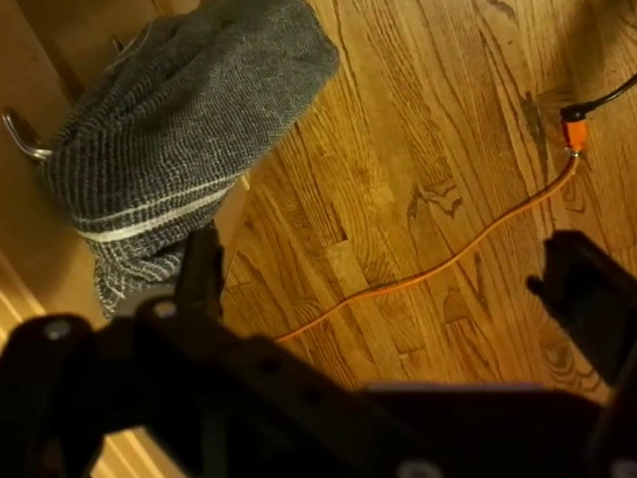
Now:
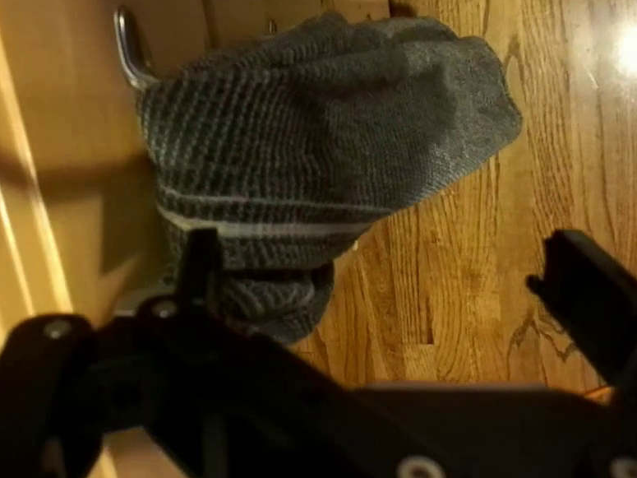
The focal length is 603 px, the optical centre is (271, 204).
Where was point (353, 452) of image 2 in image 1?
on the gripper
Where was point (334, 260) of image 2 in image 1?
[214, 217]
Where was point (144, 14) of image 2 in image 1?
[20, 104]
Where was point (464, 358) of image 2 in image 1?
[376, 242]
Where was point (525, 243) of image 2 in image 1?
[395, 131]
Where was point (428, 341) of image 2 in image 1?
[343, 238]
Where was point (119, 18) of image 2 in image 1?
[6, 117]
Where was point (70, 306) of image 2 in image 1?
[45, 313]
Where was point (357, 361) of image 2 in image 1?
[290, 275]
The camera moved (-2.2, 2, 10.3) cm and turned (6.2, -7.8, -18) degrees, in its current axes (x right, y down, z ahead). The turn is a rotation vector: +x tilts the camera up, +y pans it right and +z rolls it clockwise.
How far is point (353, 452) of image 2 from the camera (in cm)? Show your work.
In image 1: it moves with the camera, so can't triangulate
Depth by eye ~ 7.2 cm
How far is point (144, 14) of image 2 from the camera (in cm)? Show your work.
In image 1: (20, 104)
Lens distortion: small
Corrected for the turn = (20, 104) rotated by (-6.2, 7.8, 18) degrees = (144, 116)
Parallax in y = 116 - 14 = 102 px
Pixels from centre = 116 - 204 = -88 px
Depth = (focal length * move down - pixels from centre * move ahead) / parallax = (603 * 2 - (-88) * 10.3) / 102 = (1206 - (-906.4)) / 102 = 2112.4 / 102 = 20.7 cm
